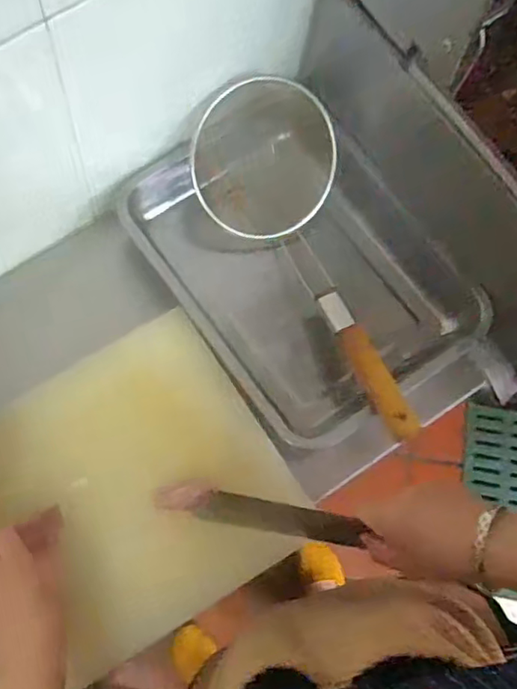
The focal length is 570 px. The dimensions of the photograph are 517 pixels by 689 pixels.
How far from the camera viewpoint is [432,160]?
25.80 inches

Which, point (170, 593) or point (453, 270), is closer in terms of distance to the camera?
point (170, 593)

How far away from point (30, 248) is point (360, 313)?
1.247 feet

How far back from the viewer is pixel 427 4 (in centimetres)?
53.7

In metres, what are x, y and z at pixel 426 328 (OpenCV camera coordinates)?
(0.176, -0.012, 0.661)

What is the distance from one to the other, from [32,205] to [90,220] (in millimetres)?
65

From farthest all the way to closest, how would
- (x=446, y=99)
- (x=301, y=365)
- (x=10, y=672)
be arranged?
1. (x=301, y=365)
2. (x=446, y=99)
3. (x=10, y=672)

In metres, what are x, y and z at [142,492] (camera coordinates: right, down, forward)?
(-0.115, 0.147, 0.541)

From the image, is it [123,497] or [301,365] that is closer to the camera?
[123,497]

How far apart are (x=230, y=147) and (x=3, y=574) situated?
512mm

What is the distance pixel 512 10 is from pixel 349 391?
360mm

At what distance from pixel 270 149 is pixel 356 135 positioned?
0.308ft

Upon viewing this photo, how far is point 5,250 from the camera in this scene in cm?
63.1

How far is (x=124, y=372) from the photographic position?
21.89 inches

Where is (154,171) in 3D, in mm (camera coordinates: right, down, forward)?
(-115, -181, 638)

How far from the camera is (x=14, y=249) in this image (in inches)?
25.00

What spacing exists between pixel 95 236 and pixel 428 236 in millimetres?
363

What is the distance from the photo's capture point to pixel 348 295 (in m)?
0.685

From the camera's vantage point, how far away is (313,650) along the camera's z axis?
40.9 cm

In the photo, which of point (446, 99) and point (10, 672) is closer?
point (10, 672)

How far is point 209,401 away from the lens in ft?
1.876

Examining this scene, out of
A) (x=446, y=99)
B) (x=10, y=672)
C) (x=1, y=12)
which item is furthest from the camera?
(x=446, y=99)

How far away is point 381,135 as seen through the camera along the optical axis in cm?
66.8
